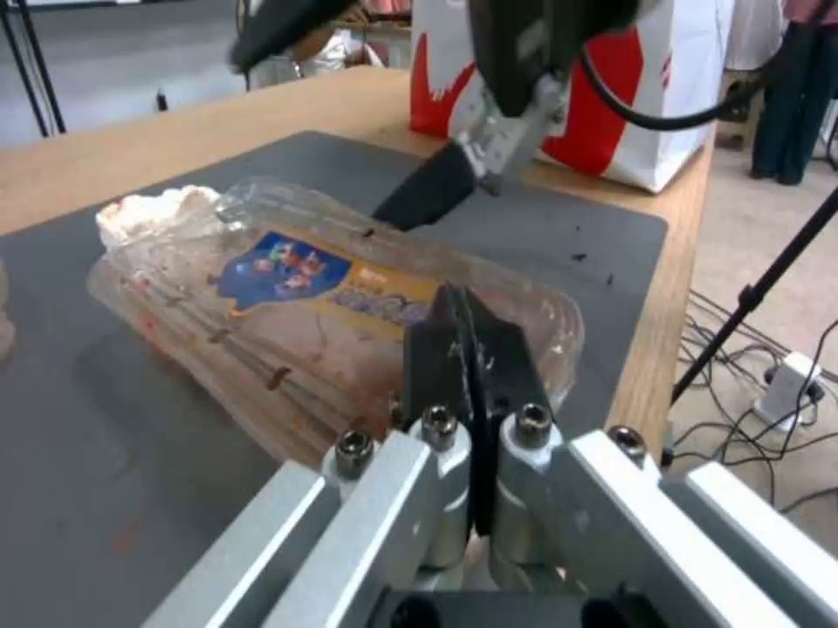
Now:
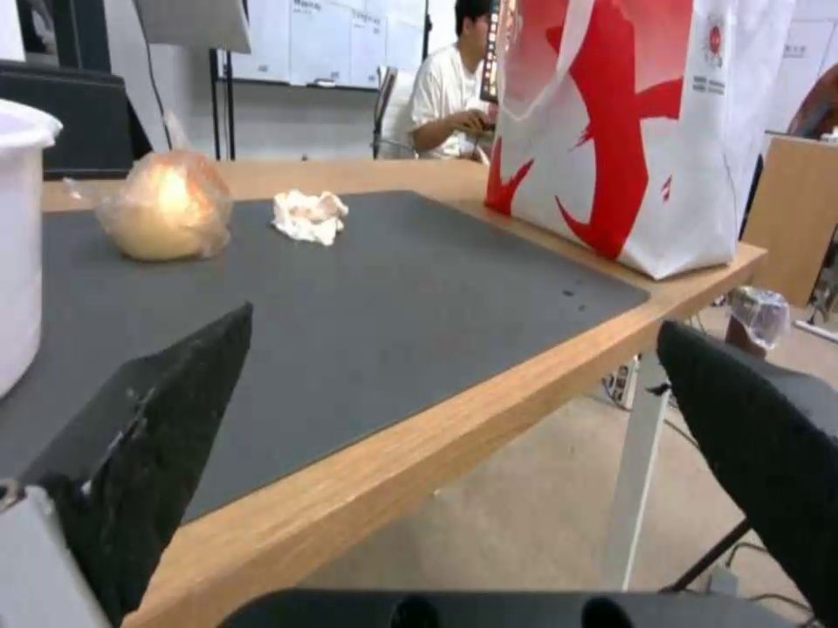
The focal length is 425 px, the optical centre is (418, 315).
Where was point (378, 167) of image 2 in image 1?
[258, 103]
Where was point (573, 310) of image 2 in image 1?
[605, 286]
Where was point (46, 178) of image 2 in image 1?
out of view
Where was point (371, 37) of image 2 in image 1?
out of view
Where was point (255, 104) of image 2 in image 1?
[76, 37]
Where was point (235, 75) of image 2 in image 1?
[31, 2]
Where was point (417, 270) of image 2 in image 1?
hidden
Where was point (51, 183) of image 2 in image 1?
out of view
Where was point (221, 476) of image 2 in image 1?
out of view
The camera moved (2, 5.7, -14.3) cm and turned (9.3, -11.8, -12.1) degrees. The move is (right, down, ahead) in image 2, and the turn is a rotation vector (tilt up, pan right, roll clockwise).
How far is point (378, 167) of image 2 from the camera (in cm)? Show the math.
In image 1: (258, 103)
Lens distortion: small, but non-square pixels can throw off triangulation
Depth by eye ≈ 81.2 cm
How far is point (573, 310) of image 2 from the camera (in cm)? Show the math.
In image 1: (605, 286)
Lens distortion: small
With the camera's turn undone = (605, 286) rotated by (-9.3, 11.8, 12.1) degrees = (718, 411)
Disparity in x = 718 - 573 = 145 px
Pixels from centre = 718 - 418 = 300 px
Depth = (focal length * move right - pixels from centre * move ahead) / disparity = (425 * 2 - 300 * (-14.3)) / 145 = (850 - (-4290)) / 145 = 5140 / 145 = 35.4 cm
